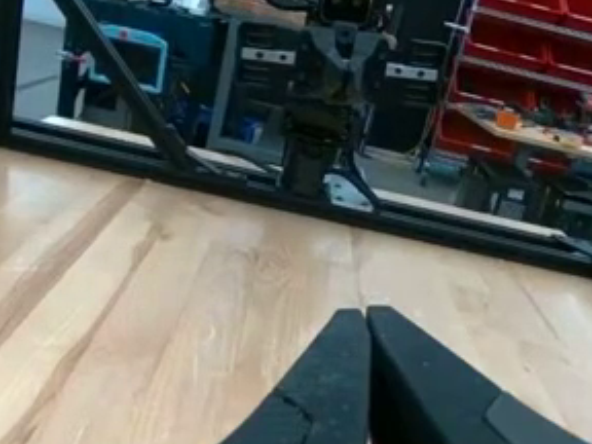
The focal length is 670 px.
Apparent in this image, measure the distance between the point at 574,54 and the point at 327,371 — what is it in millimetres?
4717

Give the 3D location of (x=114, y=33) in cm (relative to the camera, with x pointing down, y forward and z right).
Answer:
(-75.4, 266.9, -73.0)

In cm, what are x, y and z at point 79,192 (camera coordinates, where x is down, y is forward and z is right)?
(-3.0, 66.8, -21.7)

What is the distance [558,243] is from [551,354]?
29.9cm

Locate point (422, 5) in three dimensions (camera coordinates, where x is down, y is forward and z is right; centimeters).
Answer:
(-150.2, 462.2, 87.5)

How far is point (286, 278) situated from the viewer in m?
0.582

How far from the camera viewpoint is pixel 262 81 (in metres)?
0.649

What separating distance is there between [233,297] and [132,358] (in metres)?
0.126

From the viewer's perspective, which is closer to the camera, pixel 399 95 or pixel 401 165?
pixel 399 95

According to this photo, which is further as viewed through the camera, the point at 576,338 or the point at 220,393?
the point at 576,338

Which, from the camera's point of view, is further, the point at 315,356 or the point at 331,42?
the point at 331,42

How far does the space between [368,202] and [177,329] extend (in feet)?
1.257

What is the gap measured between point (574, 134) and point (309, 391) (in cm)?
355.0

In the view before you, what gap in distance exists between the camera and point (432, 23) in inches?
182.21

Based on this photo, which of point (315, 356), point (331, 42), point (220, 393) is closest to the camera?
point (315, 356)

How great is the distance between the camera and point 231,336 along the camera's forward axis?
471 mm

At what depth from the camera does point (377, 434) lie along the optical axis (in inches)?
3.57

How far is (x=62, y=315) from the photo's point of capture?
1.469 feet

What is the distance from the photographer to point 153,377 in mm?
406

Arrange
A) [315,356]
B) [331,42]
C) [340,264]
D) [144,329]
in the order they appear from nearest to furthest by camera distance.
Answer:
[315,356], [144,329], [331,42], [340,264]

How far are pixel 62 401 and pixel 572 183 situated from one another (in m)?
3.171

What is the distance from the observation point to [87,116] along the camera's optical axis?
2948 mm

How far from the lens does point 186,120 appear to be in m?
2.994
